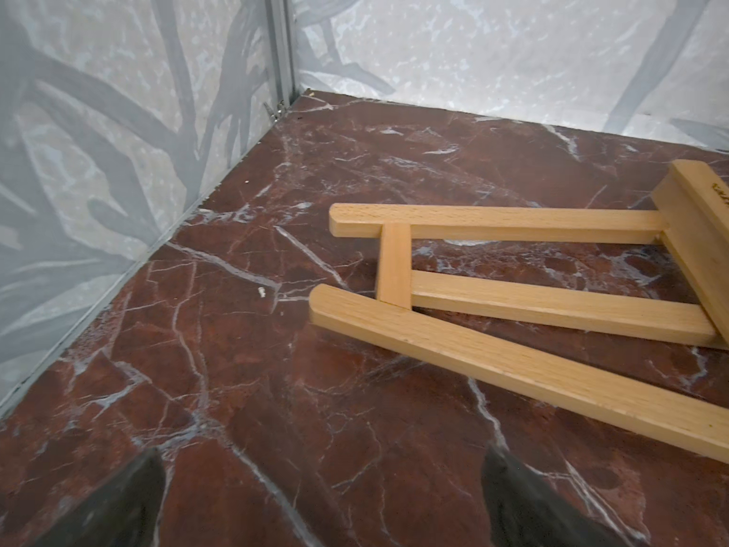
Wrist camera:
the small easel seen at (557, 305) lateral displacement from the jaws = Right 0.140 metres.
remaining stroke from the gripper tips to the small easel seen at (557, 305) = 0.100 metres.
